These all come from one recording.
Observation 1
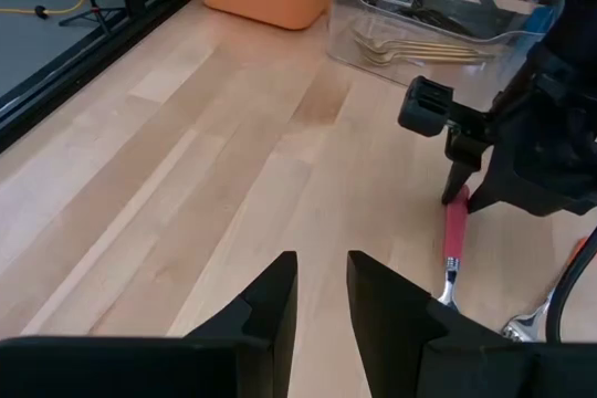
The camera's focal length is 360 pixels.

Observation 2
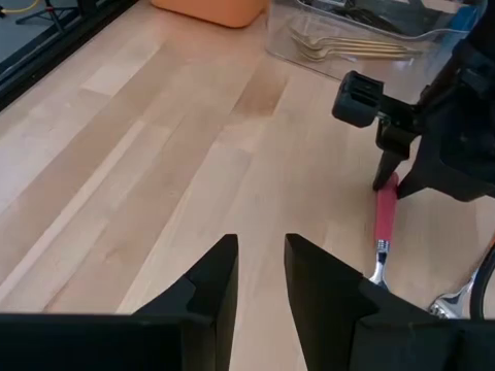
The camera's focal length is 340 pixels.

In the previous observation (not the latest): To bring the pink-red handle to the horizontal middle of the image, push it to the left.
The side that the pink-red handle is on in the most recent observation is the right.
